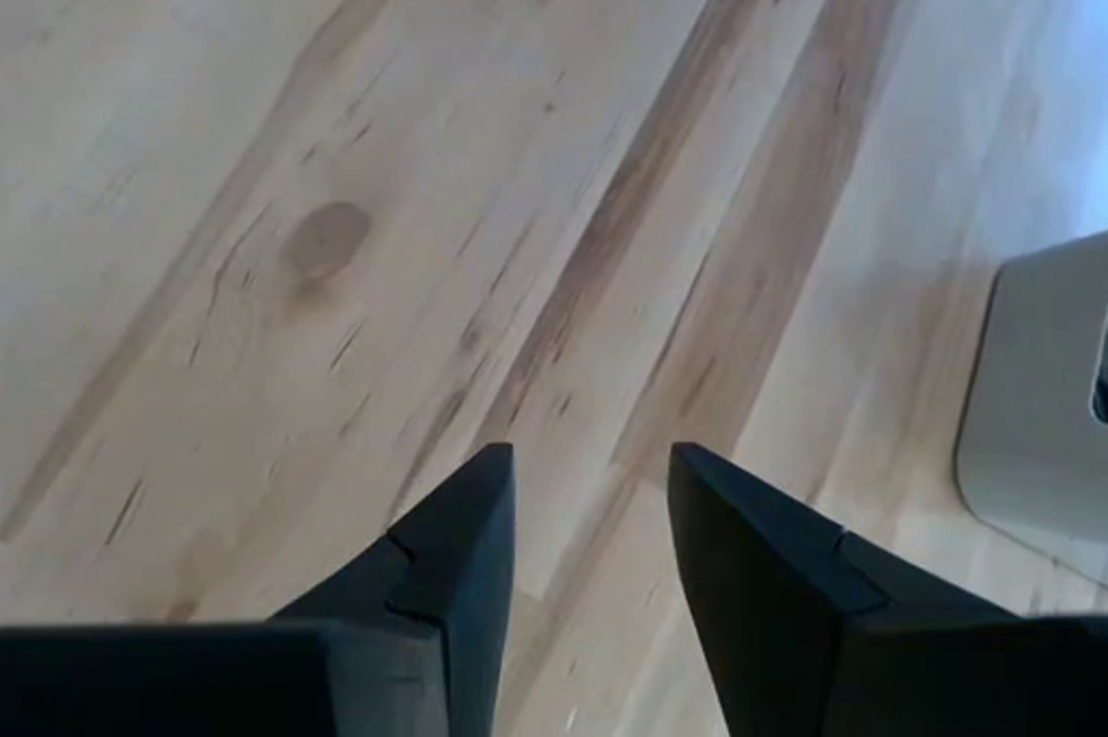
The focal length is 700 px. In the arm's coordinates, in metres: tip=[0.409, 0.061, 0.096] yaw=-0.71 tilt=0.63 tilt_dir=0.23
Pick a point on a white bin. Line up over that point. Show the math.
White bin: at (1070, 475)
Spot straight below the gripper: (429, 458)
Offset right in the picture ≈ 0.226 m
Offset up in the picture ≈ -0.006 m
Picture right, in the arm's axes = (cos(yaw), sin(yaw)) = (cos(-0.71), sin(-0.71)) = (0.758, -0.652)
Picture up, in the arm's axes = (-sin(yaw), cos(yaw)) = (0.652, 0.758)
Move = offset right × picture right + offset up × picture up = 0.226 × (0.758, -0.652) + (-0.006) × (0.652, 0.758) = (0.167, -0.152) m
New position = tip + move = (0.409, 0.061) + (0.167, -0.152) = (0.576, -0.091) m
Distance to move = √(0.167² + (-0.152)²) = 0.226 m
Lined up to begin with (within 0.02 m)? 0.226 ≥ 0.02, so no
